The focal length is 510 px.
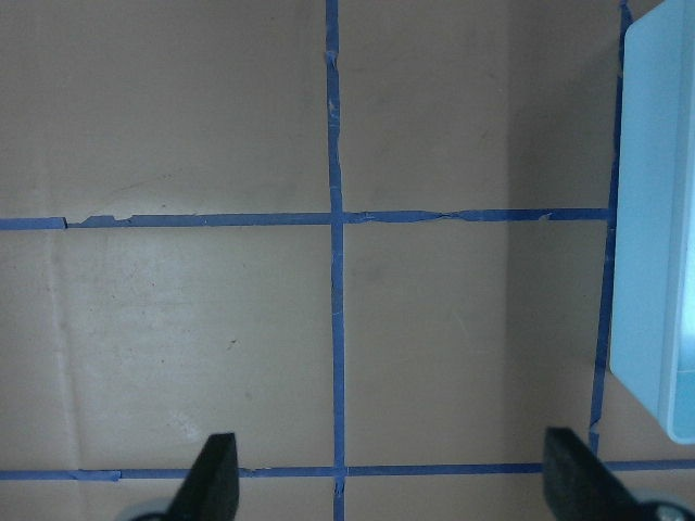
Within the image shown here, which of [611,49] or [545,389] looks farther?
[545,389]

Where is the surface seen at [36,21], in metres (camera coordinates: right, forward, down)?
(-0.253, 0.404, -0.193)

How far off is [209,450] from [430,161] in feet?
1.109

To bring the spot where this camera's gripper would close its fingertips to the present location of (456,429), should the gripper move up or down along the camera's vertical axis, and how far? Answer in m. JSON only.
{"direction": "down", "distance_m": 0.099}

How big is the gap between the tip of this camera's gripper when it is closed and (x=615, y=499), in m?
0.069

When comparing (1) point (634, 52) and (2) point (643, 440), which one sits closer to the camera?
(1) point (634, 52)

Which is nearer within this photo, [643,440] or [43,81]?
[43,81]

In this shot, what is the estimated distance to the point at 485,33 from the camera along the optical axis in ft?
1.334

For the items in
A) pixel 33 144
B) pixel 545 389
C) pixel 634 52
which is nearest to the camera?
pixel 634 52

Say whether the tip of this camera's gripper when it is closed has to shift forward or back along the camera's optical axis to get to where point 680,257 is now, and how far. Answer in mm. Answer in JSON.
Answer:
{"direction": "forward", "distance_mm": 183}

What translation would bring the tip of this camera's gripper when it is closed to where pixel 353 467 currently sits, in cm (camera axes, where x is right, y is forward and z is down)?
(-0.8, 31.7, 13.8)

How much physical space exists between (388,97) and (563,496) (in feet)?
1.135

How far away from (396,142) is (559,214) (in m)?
0.153

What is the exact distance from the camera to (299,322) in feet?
1.479

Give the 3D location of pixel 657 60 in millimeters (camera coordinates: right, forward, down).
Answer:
(223, 364, -145)

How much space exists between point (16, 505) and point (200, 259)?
0.309 m

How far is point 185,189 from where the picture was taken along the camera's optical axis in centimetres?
42.9

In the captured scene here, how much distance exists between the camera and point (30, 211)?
0.432 metres

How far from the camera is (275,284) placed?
1.458 feet

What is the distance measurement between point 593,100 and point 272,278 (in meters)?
0.309

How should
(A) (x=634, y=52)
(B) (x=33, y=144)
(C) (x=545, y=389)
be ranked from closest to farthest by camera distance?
(A) (x=634, y=52) → (B) (x=33, y=144) → (C) (x=545, y=389)

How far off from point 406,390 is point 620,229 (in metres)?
0.232

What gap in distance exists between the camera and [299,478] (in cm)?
47.9

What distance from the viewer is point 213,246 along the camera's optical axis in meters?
0.438

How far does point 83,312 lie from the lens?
449 millimetres

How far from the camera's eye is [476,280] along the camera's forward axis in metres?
0.444

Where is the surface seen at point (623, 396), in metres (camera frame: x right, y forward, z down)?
(0.253, 0.465, 0.126)
